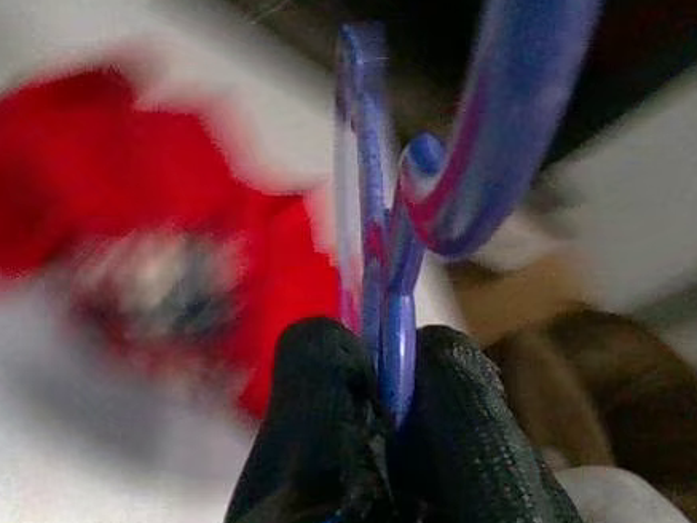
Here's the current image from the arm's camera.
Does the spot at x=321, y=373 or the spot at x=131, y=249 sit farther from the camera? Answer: spot at x=131, y=249
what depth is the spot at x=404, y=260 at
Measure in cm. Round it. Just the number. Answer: 8
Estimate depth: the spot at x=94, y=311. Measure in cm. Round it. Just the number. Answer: 34
